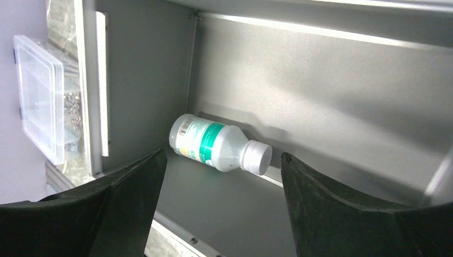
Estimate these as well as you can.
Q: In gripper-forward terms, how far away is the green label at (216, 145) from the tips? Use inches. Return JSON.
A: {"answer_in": 1.6}
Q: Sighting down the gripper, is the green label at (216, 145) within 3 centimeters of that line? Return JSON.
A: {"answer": false}
